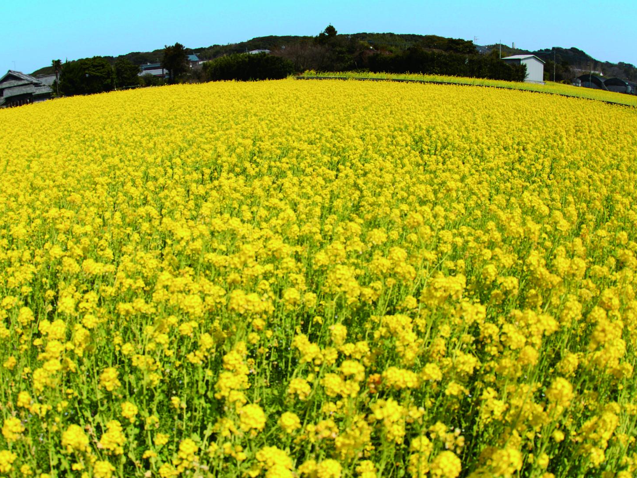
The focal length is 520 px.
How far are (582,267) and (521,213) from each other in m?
3.10

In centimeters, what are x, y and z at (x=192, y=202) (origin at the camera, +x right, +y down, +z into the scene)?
(-193, -56, 793)

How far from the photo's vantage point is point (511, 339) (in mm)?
3748

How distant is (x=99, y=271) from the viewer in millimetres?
5230

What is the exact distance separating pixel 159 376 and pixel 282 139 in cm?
1004

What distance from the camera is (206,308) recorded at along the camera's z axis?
454 centimetres

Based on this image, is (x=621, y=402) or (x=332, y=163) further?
(x=332, y=163)

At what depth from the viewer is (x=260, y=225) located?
7526mm

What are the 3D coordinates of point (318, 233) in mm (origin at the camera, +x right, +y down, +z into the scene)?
(2, -70, 6584)

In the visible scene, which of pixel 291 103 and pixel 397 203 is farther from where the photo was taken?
pixel 291 103

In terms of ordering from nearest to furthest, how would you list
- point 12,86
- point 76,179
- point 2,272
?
point 2,272, point 76,179, point 12,86

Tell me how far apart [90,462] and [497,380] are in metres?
2.86

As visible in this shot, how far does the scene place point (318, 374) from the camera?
4.01 metres

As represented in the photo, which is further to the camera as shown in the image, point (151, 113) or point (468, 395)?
point (151, 113)

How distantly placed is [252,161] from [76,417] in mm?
8790

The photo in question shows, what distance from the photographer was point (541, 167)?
12.6 meters

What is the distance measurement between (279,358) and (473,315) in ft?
5.75

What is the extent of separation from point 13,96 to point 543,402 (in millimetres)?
60117

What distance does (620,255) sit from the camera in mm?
6295

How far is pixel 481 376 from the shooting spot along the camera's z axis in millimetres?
4201

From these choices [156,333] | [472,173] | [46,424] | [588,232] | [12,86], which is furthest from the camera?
[12,86]

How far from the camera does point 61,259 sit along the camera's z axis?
678 cm

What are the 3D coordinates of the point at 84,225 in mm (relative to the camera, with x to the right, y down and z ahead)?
(-3488, -206, 7672)
